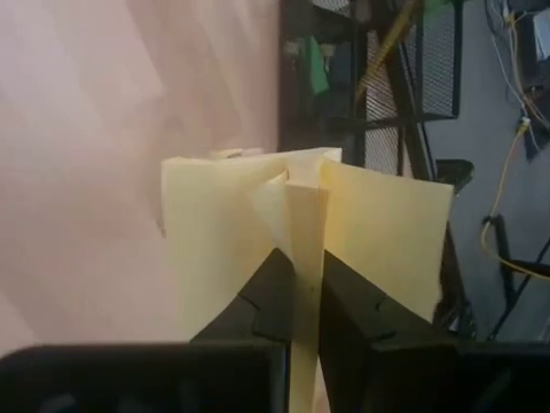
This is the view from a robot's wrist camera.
Can you tell how far the spot at pixel (237,256) is from the camera in metres?
Answer: About 0.114m.
How far back from the lens is the spot at pixel (281,184) in metres?
Answer: About 0.101m.
Straight-line distance, the spot at pixel (308,357) to the spot at pixel (505,316) in metres?
Answer: About 3.108m.
Tell me if the spot at pixel (218,283) is beyond 0.056m from the camera.
Answer: Yes.
Kindly provide the distance between the spot at pixel (437,341) and the spot at pixel (237,256). Answer in metres.
Answer: About 0.069m.
Which is at a greater distance from the camera, the spot at pixel (509,134) or the spot at pixel (308,357)?
Answer: The spot at pixel (509,134).
distance from camera to the spot at pixel (505,316) in metres?
Answer: About 2.636m.
Check whether the distance from the camera to the spot at pixel (437,341) is below 0.02m.
Answer: No.
